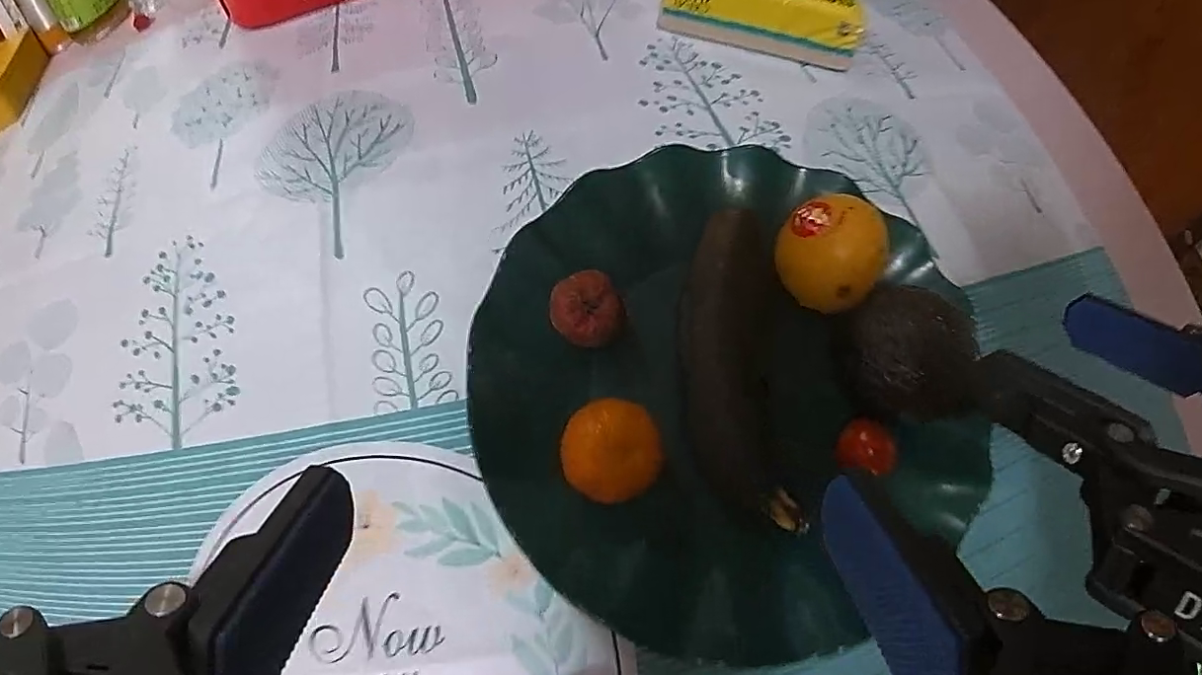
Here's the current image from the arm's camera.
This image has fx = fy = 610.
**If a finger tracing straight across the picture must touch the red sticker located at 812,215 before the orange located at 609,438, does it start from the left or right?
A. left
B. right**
B. right

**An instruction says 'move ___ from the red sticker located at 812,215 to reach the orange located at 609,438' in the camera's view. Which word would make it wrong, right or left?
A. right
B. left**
A. right

